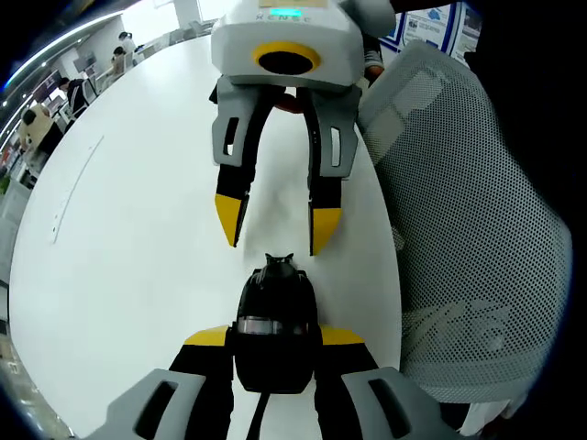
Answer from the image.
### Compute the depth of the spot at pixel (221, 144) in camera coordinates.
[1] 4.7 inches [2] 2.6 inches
1

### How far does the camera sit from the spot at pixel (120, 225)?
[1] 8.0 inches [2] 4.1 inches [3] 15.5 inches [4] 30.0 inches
1

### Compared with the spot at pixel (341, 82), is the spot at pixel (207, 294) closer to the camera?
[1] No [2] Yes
1

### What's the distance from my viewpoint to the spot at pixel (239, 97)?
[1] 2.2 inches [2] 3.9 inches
2

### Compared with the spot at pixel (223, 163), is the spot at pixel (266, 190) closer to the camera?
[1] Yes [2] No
2

